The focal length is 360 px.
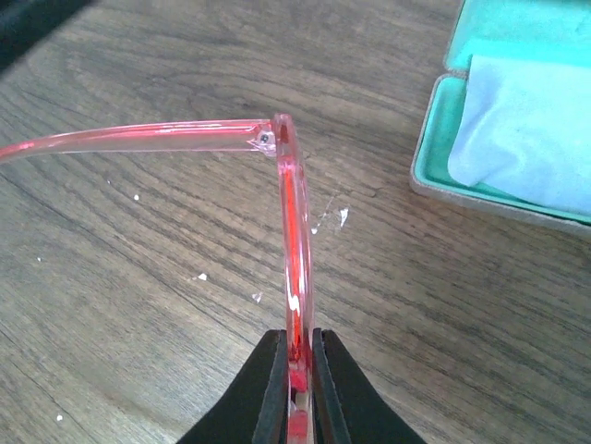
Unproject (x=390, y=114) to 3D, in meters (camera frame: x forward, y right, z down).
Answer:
(0.209, 0.056, -0.063)

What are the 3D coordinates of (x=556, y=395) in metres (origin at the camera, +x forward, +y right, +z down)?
(0.160, 0.118, 0.078)

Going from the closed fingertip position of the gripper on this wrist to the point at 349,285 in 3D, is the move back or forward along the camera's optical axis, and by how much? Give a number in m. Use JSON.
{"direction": "forward", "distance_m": 0.093}

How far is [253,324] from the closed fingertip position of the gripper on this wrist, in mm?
101

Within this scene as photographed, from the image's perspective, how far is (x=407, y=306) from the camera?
0.591 ft

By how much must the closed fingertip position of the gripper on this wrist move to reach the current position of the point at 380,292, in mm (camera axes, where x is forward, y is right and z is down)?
(89, 43, 2)

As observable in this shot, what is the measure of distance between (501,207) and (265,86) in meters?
0.153

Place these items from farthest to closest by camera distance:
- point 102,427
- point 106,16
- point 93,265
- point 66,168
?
point 106,16 → point 66,168 → point 93,265 → point 102,427

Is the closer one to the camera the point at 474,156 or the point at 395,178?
the point at 474,156

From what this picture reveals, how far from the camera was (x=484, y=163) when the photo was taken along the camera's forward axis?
0.576 feet

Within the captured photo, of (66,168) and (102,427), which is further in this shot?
(66,168)

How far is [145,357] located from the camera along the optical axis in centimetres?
19.6

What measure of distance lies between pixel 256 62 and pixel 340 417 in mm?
226

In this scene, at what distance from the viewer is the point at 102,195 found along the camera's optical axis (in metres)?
0.228

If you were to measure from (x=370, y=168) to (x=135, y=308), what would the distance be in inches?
6.12

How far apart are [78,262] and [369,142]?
7.44 inches

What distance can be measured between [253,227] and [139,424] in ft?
0.393

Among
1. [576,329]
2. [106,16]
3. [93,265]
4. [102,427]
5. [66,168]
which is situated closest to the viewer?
[576,329]

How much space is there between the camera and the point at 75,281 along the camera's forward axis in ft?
0.707

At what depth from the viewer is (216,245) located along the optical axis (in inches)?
8.12

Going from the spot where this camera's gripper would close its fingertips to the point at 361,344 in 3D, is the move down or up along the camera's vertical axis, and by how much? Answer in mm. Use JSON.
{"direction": "down", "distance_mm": 27}

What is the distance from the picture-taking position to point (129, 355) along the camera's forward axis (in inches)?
7.79

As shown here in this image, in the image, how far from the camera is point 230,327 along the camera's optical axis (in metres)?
0.193

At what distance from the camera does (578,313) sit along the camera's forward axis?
0.547 ft

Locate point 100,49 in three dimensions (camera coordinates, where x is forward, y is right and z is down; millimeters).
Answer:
(262, -142, -127)

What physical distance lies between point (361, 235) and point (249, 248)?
0.062m
